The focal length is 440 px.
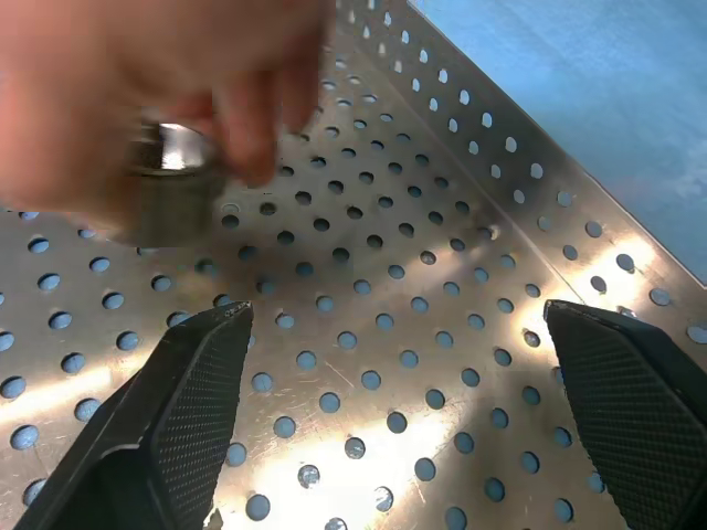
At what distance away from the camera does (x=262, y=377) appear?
13.3 cm

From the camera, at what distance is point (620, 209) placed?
148mm

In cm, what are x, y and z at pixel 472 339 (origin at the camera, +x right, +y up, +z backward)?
(4.3, -2.5, -15.0)

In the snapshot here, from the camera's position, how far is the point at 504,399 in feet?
0.455

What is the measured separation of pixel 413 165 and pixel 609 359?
13.2cm

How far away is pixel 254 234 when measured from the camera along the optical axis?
0.162 meters

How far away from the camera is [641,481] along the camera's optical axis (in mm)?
69

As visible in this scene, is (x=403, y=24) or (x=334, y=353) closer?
(x=334, y=353)

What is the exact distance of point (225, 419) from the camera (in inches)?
3.17

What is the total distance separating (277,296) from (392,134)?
0.100 m

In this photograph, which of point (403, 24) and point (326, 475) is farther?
point (403, 24)

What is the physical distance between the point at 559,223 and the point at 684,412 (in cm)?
11.7

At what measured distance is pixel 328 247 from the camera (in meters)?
0.164

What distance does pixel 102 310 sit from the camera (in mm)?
142

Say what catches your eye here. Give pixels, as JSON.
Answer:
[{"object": "metal rollers", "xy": [167, 182]}]

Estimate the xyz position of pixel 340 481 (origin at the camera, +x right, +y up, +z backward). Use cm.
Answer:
(-0.2, -6.0, -12.0)

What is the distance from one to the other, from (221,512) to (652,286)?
150mm

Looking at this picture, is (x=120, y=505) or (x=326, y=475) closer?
(x=120, y=505)
